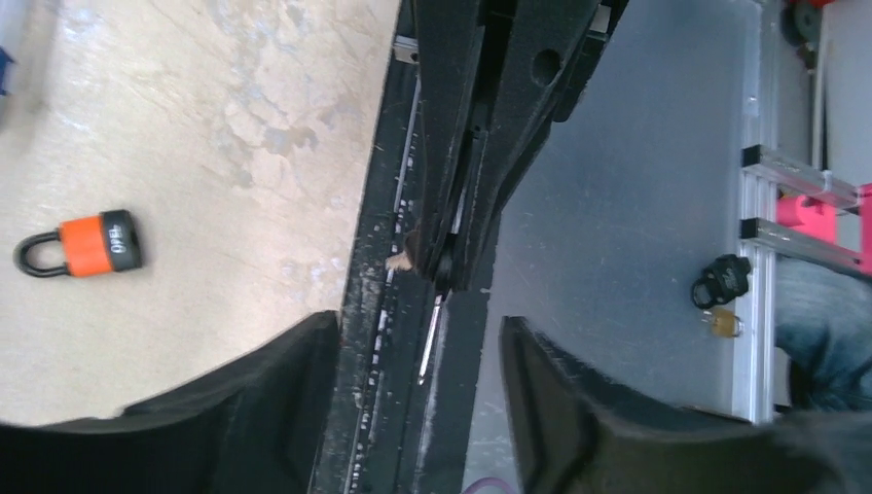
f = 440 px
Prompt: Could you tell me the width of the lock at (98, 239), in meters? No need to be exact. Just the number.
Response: 0.04

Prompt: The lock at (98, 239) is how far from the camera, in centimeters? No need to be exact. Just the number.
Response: 32

